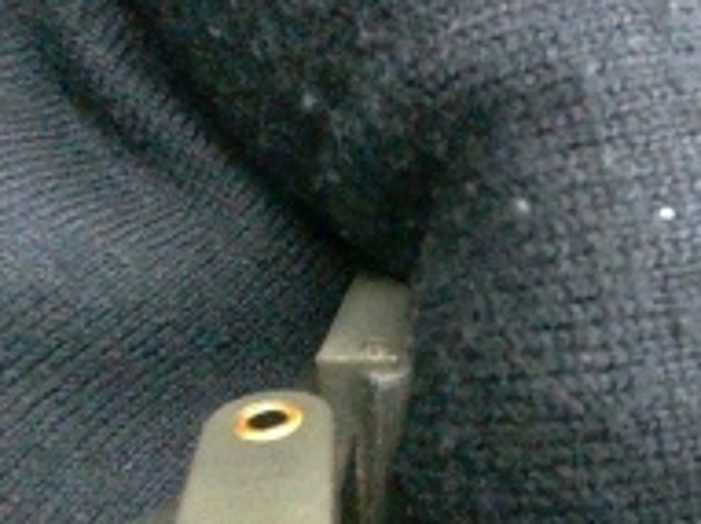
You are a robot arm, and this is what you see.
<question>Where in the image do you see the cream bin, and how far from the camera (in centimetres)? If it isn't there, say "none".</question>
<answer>none</answer>
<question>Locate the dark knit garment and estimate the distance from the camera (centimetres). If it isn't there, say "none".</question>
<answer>x=291, y=67, 8.6 cm</answer>
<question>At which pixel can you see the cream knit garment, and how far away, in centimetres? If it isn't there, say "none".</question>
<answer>none</answer>
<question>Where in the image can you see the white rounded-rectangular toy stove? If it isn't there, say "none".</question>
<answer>none</answer>
